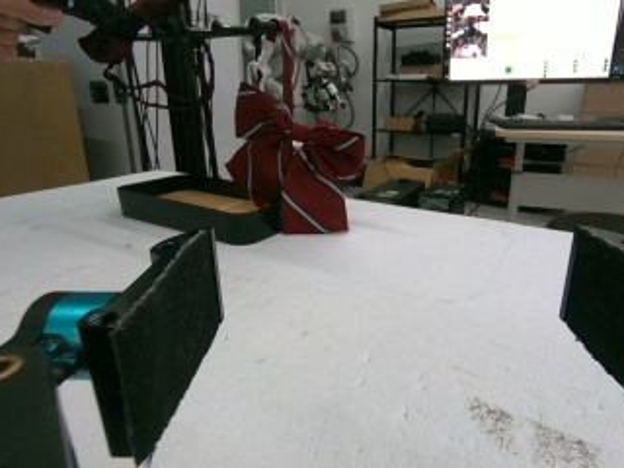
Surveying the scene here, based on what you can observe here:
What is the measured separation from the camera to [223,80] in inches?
93.60

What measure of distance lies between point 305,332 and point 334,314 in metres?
0.025

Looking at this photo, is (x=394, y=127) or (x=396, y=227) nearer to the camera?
(x=396, y=227)

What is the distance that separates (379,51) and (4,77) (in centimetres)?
240.6

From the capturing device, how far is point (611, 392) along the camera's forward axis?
185 mm

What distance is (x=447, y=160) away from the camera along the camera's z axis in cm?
262.2

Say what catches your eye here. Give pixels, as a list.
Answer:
- striped bow tie (289,162)

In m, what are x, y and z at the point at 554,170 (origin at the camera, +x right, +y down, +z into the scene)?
(1.458, -0.382, 2.424)

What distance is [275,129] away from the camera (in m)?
0.394

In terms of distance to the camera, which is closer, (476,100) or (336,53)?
(476,100)

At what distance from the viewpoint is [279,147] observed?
40.0cm

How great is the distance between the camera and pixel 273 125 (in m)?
0.393

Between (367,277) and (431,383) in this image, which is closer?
(431,383)

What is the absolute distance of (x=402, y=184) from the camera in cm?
189.5

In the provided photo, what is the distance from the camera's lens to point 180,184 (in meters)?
0.544

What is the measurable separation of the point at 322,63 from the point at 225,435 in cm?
329.3

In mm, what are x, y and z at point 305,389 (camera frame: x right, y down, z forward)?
(-3, 73, 201)

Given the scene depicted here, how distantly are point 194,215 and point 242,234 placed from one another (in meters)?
0.058
